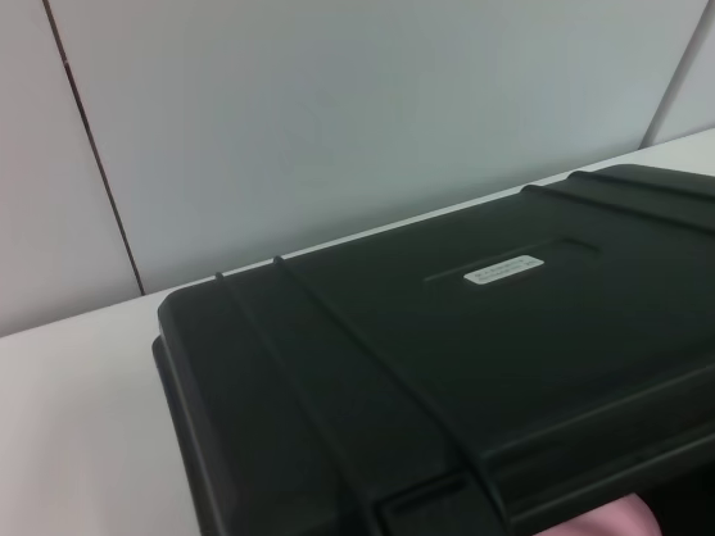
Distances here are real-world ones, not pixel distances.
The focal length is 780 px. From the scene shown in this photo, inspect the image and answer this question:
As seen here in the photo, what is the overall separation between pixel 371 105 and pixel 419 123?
41 mm

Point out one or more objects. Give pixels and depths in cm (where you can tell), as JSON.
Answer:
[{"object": "white label", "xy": [503, 271]}, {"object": "white panelled wall", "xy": [352, 112], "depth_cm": 44.7}]

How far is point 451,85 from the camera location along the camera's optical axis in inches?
18.22

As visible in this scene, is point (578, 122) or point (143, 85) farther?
point (578, 122)

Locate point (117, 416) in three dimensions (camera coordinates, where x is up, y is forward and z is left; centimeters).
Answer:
(-8.2, 44.0, 13.3)

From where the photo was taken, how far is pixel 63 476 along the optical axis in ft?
1.365

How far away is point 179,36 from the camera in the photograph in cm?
36.7

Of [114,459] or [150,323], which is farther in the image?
[150,323]

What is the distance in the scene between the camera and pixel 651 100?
556 millimetres

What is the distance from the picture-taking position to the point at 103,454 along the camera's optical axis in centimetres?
42.4

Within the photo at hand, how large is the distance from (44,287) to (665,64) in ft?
1.385

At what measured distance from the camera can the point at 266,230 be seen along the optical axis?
0.498 metres

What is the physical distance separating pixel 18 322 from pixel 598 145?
0.410m

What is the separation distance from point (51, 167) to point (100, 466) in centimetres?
15.7

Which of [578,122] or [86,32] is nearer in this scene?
[86,32]

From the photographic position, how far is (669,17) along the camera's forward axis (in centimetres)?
49.5

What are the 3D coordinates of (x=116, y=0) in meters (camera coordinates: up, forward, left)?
(0.114, 0.342, 0.103)

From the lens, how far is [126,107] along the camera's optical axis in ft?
1.265
